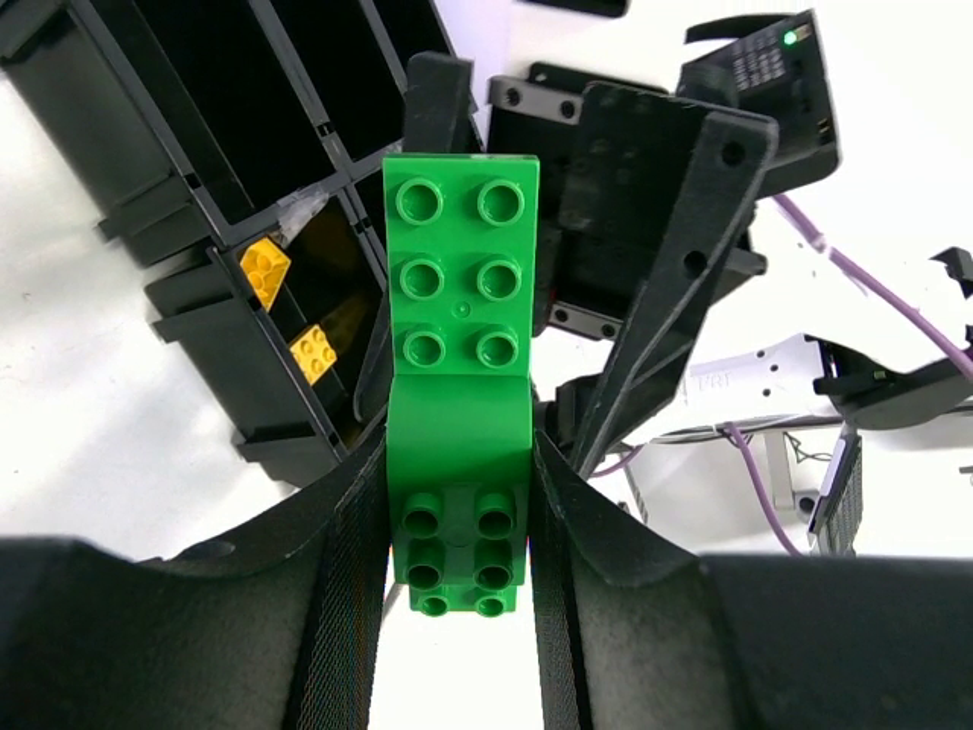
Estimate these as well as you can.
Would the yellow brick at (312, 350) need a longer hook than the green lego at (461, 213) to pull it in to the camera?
Yes
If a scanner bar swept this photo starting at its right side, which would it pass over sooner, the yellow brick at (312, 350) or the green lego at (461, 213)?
The green lego
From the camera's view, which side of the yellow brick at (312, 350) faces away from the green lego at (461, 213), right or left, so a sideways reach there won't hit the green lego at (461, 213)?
Left
